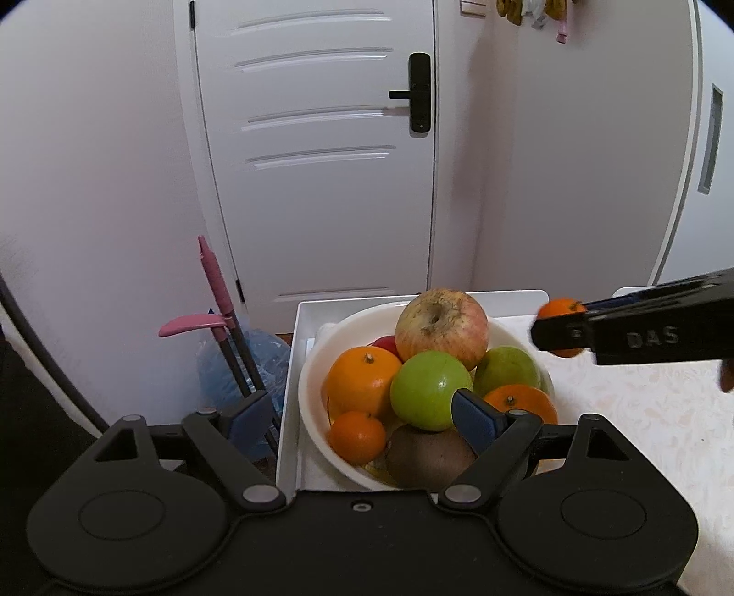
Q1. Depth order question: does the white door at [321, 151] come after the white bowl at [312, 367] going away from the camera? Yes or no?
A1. yes

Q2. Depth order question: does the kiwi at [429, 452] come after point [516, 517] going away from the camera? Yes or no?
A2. yes

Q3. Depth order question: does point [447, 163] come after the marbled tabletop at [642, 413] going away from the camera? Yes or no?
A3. yes

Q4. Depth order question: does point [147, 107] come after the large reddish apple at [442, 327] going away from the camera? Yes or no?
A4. yes

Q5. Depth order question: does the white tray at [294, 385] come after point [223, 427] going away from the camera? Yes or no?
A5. yes

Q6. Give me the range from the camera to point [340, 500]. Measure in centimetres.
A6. around 6.0cm

